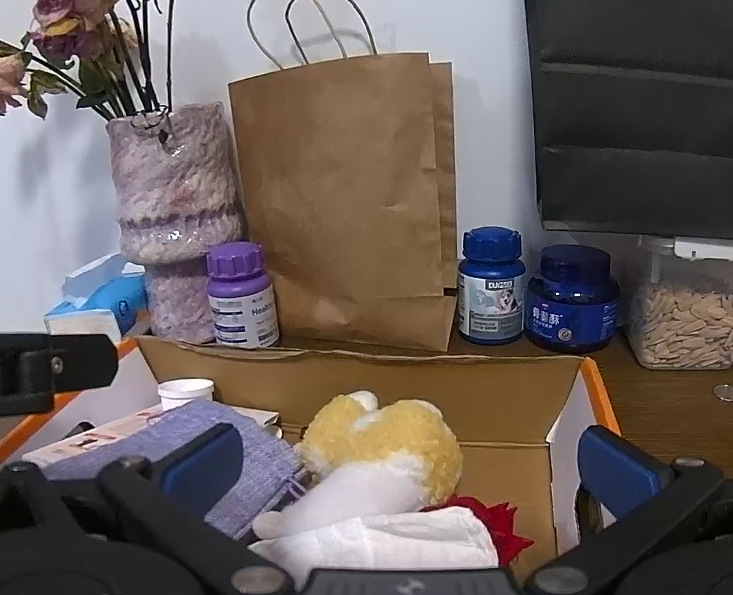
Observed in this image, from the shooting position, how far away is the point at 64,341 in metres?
0.14

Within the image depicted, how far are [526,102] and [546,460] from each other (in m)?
0.33

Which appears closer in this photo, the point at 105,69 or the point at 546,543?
the point at 546,543

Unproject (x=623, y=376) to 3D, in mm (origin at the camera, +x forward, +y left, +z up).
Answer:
(394, -216, -67)

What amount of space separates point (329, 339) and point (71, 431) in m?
0.27

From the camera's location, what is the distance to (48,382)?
0.13 meters

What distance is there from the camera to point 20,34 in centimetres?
56.8

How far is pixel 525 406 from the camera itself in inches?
12.27

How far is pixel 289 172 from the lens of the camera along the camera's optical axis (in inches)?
18.35

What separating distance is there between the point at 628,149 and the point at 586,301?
14.4cm

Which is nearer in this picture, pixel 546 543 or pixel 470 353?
pixel 546 543

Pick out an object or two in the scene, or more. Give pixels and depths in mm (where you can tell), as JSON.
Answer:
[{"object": "yellow plush toy", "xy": [383, 442], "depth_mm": 246}, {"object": "crumpled white tissue", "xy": [383, 539], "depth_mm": 186}, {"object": "red flower", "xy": [501, 525]}, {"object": "box", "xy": [369, 369], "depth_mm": 329}]

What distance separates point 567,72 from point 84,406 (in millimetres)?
411

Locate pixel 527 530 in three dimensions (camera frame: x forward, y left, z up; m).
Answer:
(0.254, -0.087, -0.129)

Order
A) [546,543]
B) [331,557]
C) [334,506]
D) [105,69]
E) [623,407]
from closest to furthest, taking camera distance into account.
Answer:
1. [331,557]
2. [334,506]
3. [546,543]
4. [623,407]
5. [105,69]

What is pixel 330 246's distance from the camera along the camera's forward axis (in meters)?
0.47

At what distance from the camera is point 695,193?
0.32 m

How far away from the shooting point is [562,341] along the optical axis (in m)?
0.43
